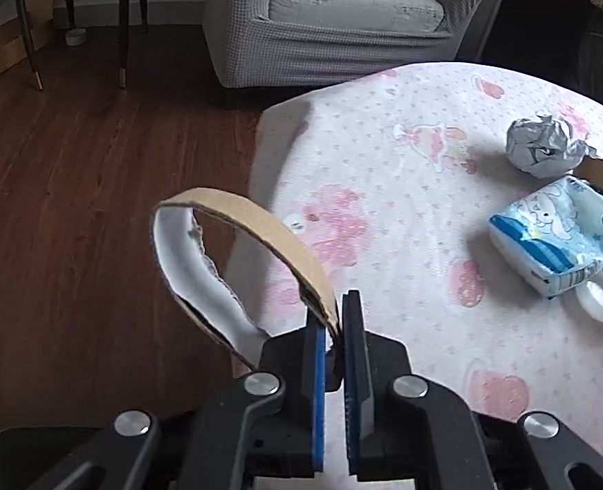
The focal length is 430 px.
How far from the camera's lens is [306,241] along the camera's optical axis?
19.9 cm

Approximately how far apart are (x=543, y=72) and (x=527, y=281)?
66.32 inches

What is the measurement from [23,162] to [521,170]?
1.081 m

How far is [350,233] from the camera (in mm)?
206

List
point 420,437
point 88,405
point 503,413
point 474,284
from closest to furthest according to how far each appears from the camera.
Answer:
point 420,437 < point 503,413 < point 474,284 < point 88,405

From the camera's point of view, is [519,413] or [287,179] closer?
[519,413]

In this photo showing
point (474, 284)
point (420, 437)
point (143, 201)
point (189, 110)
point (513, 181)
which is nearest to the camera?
point (420, 437)

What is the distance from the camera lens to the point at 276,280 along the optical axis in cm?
18.3

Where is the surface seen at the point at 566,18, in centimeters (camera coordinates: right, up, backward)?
(103.1, 86.1, -124.4)

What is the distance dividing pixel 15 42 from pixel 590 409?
1.669 metres

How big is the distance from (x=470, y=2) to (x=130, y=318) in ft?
3.599

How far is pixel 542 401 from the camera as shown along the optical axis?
15.8 centimetres

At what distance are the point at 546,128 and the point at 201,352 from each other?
0.622 m

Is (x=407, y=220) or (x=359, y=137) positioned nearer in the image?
(x=407, y=220)

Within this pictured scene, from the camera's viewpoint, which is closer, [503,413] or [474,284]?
[503,413]

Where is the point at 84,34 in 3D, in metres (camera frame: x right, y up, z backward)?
(-0.822, 0.742, -1.284)

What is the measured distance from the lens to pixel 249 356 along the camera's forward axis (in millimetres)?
126

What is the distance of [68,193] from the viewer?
863 millimetres

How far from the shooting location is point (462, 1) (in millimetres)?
927

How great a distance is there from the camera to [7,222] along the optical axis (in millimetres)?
787

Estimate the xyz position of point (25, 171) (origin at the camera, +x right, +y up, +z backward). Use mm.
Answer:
(-687, 158, -883)

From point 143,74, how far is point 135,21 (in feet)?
1.282

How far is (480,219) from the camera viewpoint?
0.225 meters
